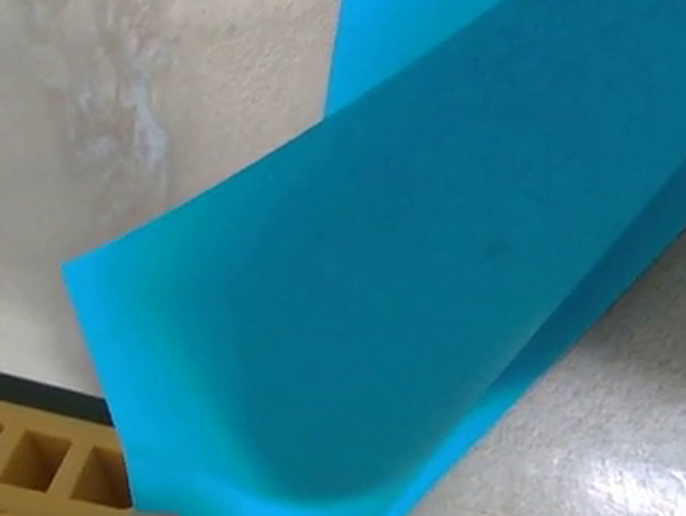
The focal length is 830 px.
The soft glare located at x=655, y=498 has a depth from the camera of 9.7 cm.
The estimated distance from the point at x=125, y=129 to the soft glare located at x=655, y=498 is 12.7 cm.
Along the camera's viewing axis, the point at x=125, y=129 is 17.7 cm out.
